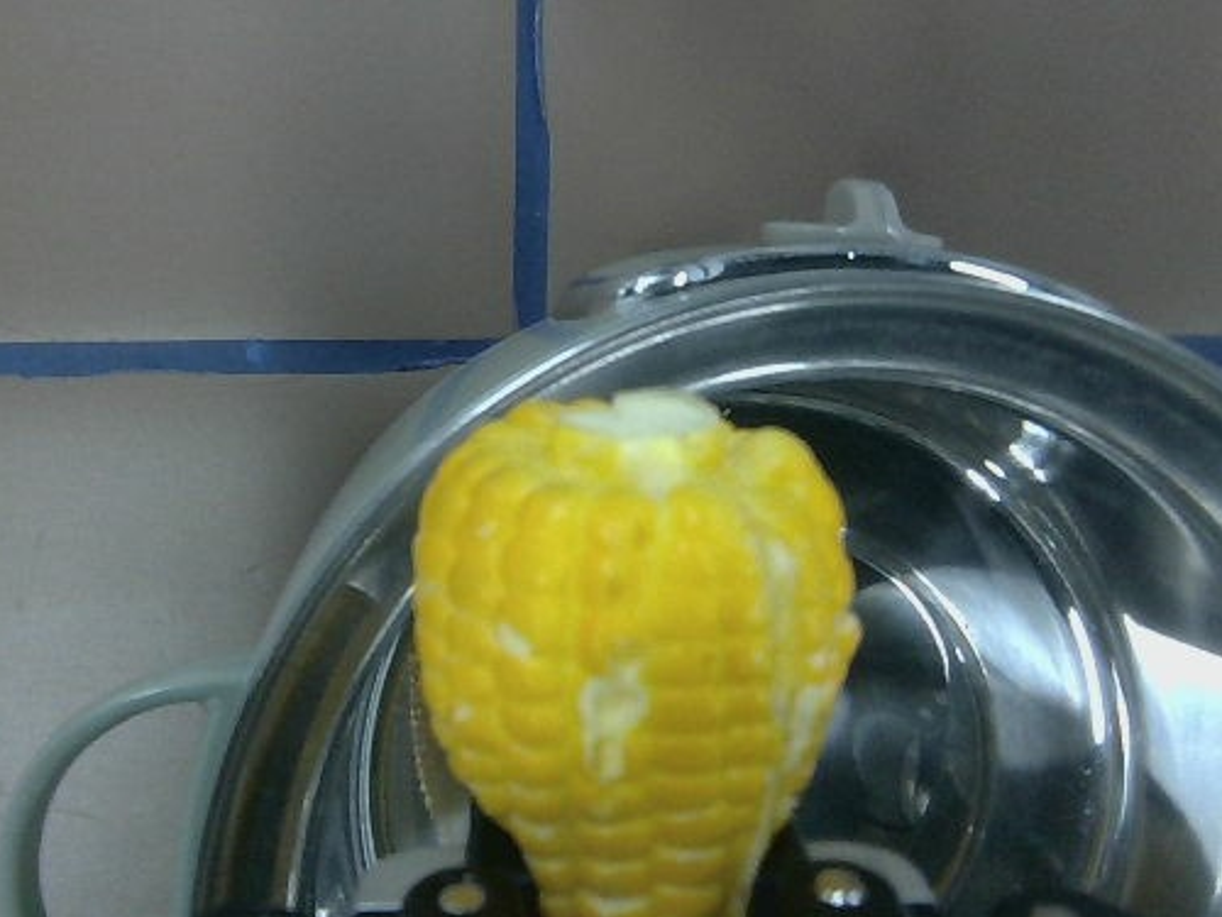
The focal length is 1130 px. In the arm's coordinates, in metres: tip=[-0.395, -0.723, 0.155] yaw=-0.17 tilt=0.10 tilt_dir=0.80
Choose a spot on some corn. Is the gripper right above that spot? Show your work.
Corn: at (636, 627)
Spot straight below the gripper: (614, 798)
Error right in the picture ≈ -0.003 m
Error up in the picture ≈ 0.034 m
Picture right, in the arm's axes = (cos(yaw), sin(yaw)) = (cos(-0.17), sin(-0.17)) = (0.986, -0.169)
Picture up, in the arm's axes = (-sin(yaw), cos(yaw)) = (0.169, 0.986)
Move = error right × picture right + error up × picture up = -0.003 × (0.986, -0.169) + 0.034 × (0.169, 0.986) = (0.003, 0.034) m
Target = tip + move = (-0.395, -0.723) + (0.003, 0.034) = (-0.392, -0.689) m
Distance to move = √(0.003² + 0.034²) = 0.034 m
Lined up (within 0.02 m)? 0.034 ≥ 0.02, so no
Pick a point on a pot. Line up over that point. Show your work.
Pot: at (1071, 695)
Spot straight below the gripper: (614, 798)
Error right in the picture ≈ 0.118 m
Error up in the picture ≈ -0.015 m (measured parallel to the ground, though from here the point appears above the landing spot)
Picture right, in the arm's axes = (cos(yaw), sin(yaw)) = (cos(-0.17), sin(-0.17)) = (0.986, -0.169)
Picture up, in the arm's axes = (-sin(yaw), cos(yaw)) = (0.169, 0.986)
Move = error right × picture right + error up × picture up = 0.118 × (0.986, -0.169) + (-0.015) × (0.169, 0.986) = (0.114, -0.035) m
Target = tip + move = (-0.395, -0.723) + (0.114, -0.035) = (-0.281, -0.758) m
Distance to move = √(0.114² + (-0.035)²) = 0.119 m
Lined up before the move (within 0.02 m)? 0.119 ≥ 0.02, so no
